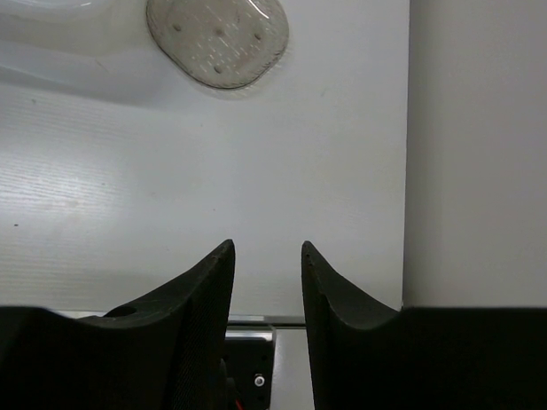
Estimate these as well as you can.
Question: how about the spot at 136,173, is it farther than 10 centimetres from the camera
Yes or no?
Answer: Yes.

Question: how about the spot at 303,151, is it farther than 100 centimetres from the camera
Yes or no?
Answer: No.

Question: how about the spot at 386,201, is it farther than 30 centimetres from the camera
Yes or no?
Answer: Yes.

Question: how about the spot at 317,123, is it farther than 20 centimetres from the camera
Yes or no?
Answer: Yes.

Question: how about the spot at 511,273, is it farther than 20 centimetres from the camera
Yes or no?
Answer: Yes.

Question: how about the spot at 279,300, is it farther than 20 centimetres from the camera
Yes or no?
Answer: Yes.

